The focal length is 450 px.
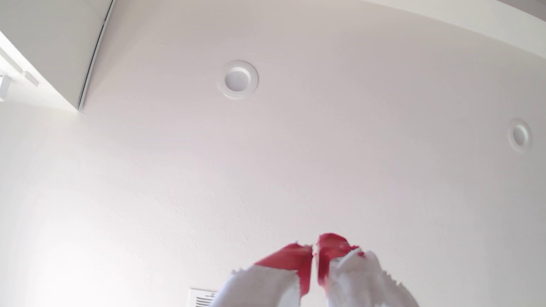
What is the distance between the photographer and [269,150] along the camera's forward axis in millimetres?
482

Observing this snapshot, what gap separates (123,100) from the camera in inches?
18.97

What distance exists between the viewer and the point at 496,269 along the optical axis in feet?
1.545

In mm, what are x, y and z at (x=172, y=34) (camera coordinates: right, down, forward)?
(-120, -142, 501)

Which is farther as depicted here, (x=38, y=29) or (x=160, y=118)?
(x=160, y=118)

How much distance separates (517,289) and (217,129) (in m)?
0.427

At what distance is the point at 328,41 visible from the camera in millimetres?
513

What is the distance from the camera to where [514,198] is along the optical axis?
0.492m

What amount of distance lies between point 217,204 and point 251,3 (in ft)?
0.803

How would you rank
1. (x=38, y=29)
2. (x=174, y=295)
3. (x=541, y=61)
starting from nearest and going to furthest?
(x=38, y=29) → (x=174, y=295) → (x=541, y=61)

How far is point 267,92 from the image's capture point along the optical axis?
494 millimetres

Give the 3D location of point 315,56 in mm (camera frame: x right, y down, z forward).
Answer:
(49, -113, 508)

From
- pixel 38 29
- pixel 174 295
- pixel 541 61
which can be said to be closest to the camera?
pixel 38 29

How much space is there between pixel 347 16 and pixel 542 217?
0.374m

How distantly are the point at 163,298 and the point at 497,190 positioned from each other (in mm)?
415

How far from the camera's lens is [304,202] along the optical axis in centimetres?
47.3

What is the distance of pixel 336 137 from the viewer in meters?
0.489

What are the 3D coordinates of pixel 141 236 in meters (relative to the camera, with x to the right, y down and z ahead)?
(-0.141, 0.089, 0.455)

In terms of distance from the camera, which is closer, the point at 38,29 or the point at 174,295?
the point at 38,29

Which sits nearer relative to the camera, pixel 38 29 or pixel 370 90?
pixel 38 29

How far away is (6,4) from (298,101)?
0.334 m

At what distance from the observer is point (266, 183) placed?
0.474m

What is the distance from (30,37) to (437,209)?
466 mm
